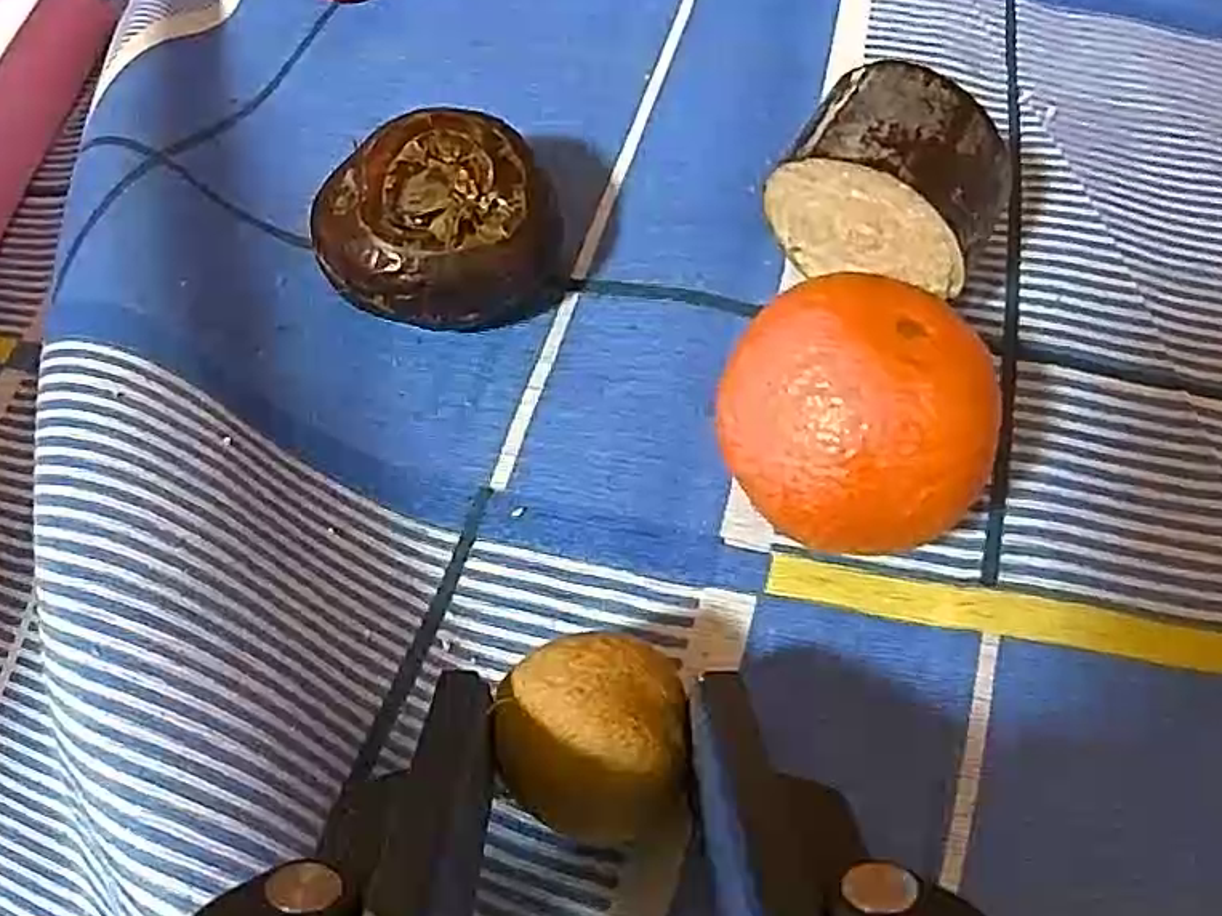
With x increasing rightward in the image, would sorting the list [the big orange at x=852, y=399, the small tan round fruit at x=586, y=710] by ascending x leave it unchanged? No
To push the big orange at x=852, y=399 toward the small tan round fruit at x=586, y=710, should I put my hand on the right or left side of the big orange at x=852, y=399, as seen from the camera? Right
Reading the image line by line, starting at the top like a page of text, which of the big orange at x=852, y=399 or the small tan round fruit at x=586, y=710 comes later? The small tan round fruit
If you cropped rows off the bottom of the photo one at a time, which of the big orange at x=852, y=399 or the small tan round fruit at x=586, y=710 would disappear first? The small tan round fruit
